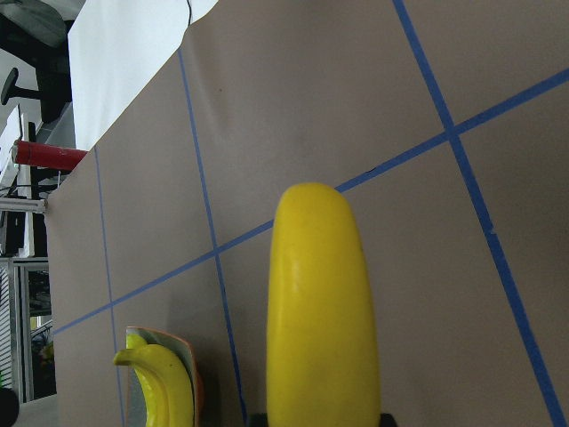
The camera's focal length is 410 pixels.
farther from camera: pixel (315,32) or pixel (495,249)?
pixel (315,32)
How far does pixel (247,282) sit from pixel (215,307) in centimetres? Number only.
8.9
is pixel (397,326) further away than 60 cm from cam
nope
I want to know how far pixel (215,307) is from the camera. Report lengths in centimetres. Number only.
65.3
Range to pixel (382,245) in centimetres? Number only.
45.0
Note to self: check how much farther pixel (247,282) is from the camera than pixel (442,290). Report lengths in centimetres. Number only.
20.1
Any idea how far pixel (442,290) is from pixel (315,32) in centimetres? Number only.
35.7
